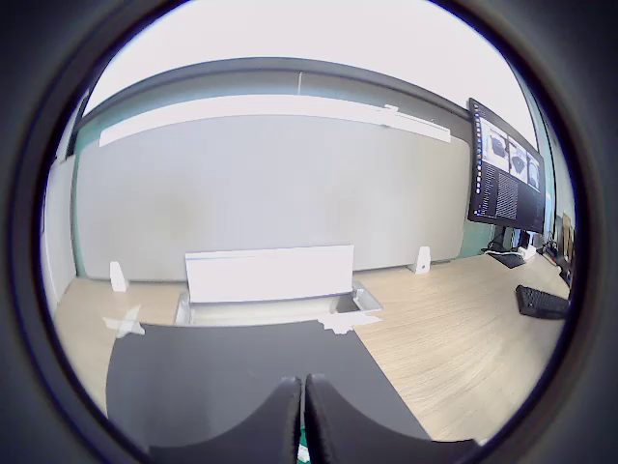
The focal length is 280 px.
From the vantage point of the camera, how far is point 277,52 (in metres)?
0.38

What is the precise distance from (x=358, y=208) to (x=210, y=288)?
31.0cm

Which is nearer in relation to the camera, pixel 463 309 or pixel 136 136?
pixel 136 136

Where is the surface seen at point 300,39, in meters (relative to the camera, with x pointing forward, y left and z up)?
(0.374, 0.022, 0.399)

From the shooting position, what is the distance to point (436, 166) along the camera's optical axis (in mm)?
524

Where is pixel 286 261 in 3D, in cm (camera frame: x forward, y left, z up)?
(49.0, 4.5, -3.9)

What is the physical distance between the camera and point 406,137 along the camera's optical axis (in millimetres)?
482

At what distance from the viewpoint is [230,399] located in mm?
235

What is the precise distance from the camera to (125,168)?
0.35 meters

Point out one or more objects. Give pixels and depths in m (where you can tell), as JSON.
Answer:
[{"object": "keyboard", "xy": [542, 303]}, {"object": "monitor", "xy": [507, 175], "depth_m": 0.558}]

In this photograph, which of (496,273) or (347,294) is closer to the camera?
(347,294)

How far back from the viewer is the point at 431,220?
0.56 meters

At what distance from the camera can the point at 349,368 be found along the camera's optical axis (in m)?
0.31

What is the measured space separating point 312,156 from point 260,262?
0.671 ft

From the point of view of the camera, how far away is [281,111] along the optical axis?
15.97 inches

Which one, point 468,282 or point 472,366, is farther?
point 468,282

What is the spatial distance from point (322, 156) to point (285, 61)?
0.21 meters

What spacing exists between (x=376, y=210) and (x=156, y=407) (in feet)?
1.71
